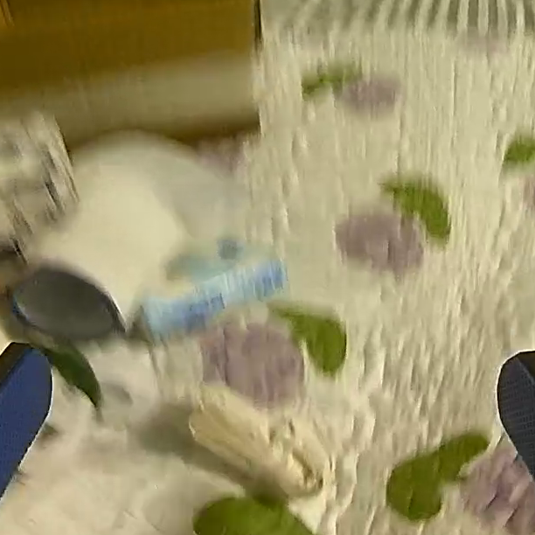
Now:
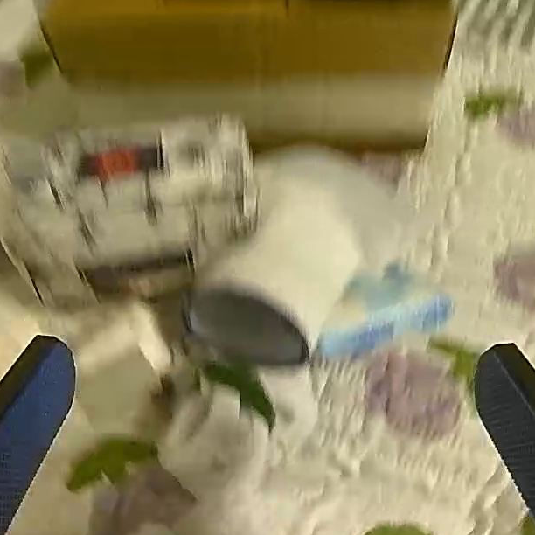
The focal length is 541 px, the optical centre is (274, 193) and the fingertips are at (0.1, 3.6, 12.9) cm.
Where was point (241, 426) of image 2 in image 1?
[67, 407]
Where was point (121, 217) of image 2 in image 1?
out of view
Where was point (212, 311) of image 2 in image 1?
[35, 297]
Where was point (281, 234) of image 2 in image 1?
[96, 216]
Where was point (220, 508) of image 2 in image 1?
[50, 489]
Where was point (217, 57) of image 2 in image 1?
[43, 63]
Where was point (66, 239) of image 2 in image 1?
out of view
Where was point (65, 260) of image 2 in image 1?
out of view
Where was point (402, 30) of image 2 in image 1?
[210, 12]
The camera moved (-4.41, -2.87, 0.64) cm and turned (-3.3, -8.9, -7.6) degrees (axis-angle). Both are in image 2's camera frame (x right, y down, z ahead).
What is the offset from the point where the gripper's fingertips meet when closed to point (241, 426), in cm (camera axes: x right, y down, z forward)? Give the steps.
Same point in image 1: (67, 407)
Lens distortion: too large to triangulate
Depth: about 18.4 cm
Right of the camera: about -1.2 cm
Down from the camera: about 8.5 cm
Offset = (right, down, depth) - fingertips = (-1.2, 8.5, 18.4) - (0.1, 3.6, 12.9) = (-1.3, 4.9, 5.5) cm
Between the fingers? no
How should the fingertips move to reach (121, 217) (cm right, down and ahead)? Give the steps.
Same point in image 1: out of view, so can't triangulate
Depth: about 21.4 cm
Right of the camera: about -6.2 cm
Down from the camera: about 1.0 cm
Offset = (right, down, depth) - fingertips = (-6.2, 1.0, 21.4) - (0.1, 3.6, 12.9) = (-6.3, -2.6, 8.5) cm
Between the fingers? no
